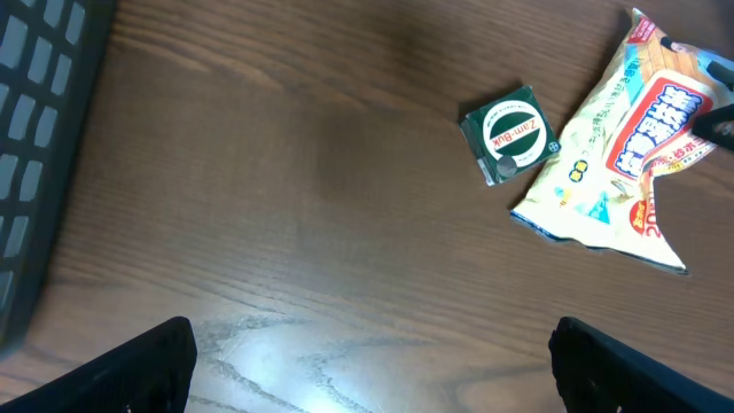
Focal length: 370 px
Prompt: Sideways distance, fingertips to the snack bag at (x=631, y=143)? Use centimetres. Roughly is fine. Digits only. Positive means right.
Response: 21

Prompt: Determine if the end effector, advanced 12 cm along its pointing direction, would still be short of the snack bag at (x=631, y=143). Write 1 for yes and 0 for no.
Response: 1

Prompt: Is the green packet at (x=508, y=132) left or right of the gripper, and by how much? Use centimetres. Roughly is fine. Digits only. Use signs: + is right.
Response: 11

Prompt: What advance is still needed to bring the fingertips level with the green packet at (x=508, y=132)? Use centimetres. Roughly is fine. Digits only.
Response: 23

